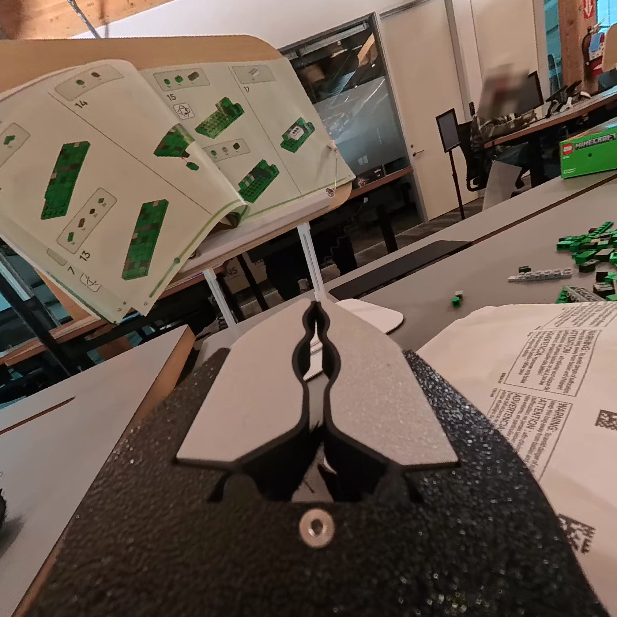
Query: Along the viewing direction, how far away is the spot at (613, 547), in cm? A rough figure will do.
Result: 9
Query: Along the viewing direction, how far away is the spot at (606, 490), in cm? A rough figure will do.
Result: 10
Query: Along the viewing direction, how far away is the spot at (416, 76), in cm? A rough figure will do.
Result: 376
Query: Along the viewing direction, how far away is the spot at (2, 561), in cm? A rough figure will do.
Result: 17
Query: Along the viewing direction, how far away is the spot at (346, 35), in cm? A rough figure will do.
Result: 355
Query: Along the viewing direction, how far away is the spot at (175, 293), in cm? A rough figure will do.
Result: 169
